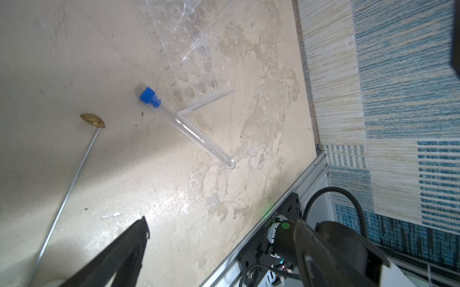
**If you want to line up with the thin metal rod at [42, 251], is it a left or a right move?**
left

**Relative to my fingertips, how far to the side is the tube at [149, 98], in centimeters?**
left by 7.5

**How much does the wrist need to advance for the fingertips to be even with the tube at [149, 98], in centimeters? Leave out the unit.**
11.4

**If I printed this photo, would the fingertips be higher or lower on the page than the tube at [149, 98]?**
Lower

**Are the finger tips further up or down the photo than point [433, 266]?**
Up

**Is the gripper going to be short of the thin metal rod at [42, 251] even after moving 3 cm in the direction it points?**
Nope

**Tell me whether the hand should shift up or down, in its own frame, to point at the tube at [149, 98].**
up

